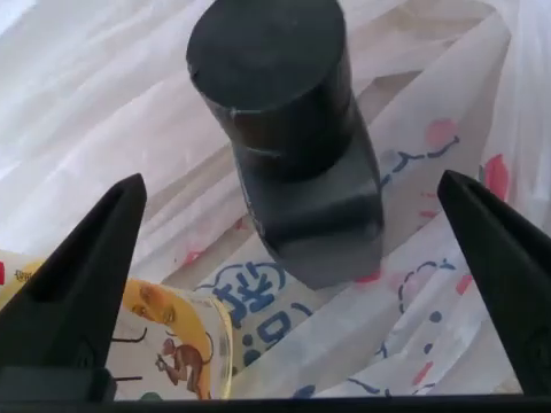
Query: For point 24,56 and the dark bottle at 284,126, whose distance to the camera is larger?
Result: point 24,56
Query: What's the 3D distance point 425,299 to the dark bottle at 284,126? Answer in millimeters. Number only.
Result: 111
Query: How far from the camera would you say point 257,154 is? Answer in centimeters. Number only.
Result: 9.2
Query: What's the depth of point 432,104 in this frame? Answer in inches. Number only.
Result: 7.6
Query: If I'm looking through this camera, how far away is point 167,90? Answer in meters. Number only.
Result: 0.165
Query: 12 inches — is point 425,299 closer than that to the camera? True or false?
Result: True.
